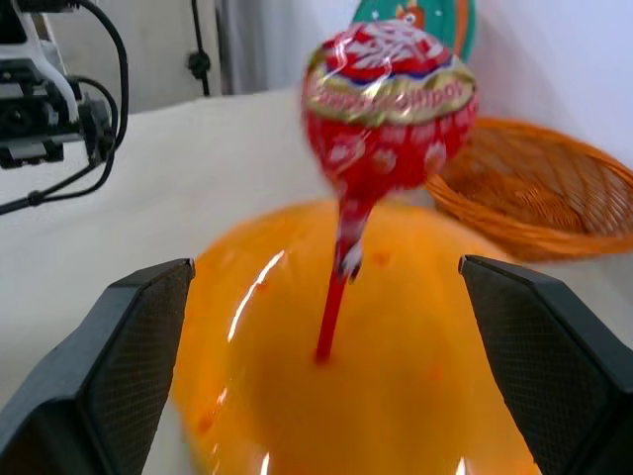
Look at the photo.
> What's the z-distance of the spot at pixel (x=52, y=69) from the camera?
23.9 cm.
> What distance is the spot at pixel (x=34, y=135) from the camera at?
24.4 cm.
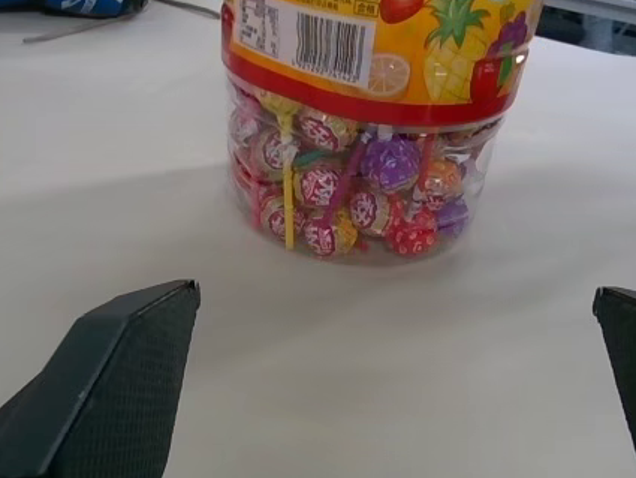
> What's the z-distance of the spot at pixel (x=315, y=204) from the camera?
27.0 cm.
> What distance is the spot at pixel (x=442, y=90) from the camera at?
23.4 cm.
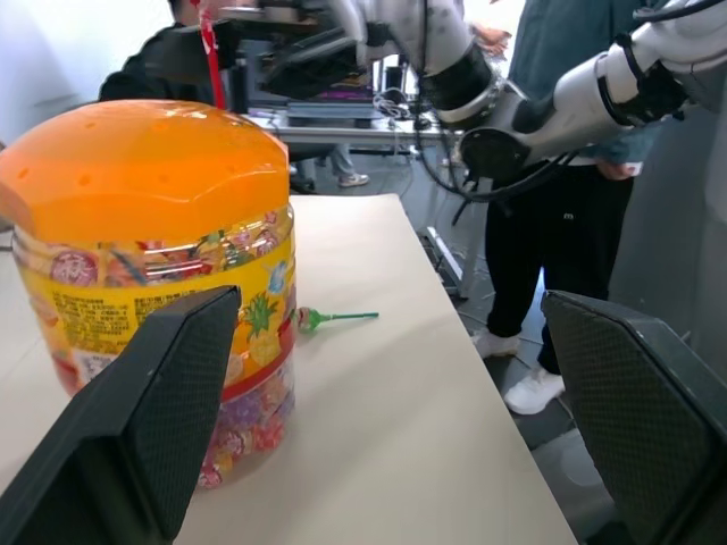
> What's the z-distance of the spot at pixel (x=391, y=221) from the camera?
68.1 cm.
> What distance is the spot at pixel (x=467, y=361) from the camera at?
39.4 cm.
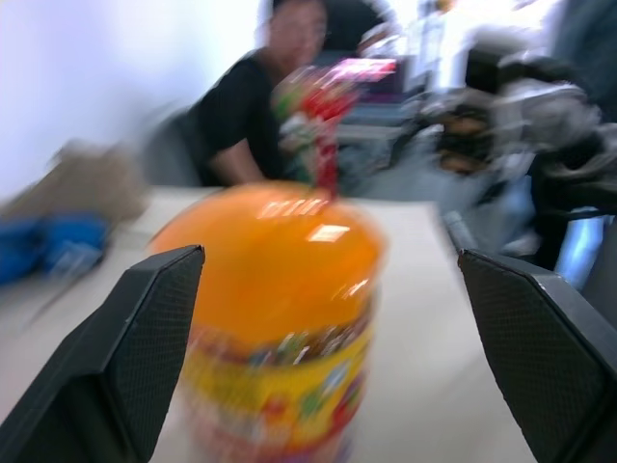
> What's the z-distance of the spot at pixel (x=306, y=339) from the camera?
19.8 cm.
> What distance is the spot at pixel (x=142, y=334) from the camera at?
6.6 cm.
